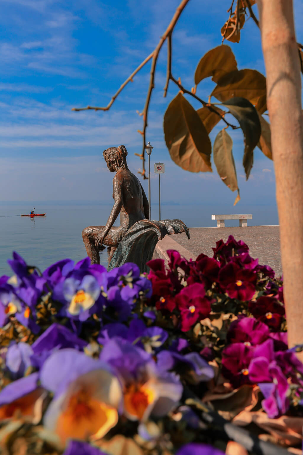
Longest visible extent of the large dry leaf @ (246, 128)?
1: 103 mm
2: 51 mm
1
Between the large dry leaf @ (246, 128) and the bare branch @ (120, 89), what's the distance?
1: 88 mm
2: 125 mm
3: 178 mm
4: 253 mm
3
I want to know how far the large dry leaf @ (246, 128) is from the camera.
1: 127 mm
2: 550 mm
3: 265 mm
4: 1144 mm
2
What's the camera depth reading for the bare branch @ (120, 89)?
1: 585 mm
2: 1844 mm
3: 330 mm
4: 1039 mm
1
